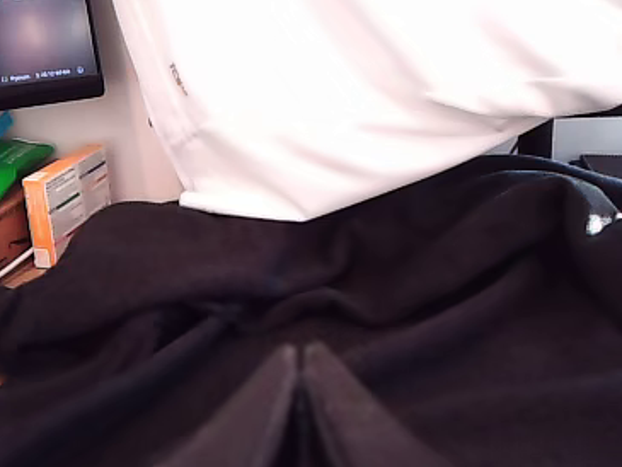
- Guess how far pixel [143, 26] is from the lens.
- It's 52.9 cm away.
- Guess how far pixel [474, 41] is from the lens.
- It's 47.4 cm away.
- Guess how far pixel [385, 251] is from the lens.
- It's 49.9 cm away.
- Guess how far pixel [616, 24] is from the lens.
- It's 45.3 cm away.
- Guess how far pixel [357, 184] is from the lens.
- It's 51.2 cm away.
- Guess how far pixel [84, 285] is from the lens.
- It's 46.4 cm away.
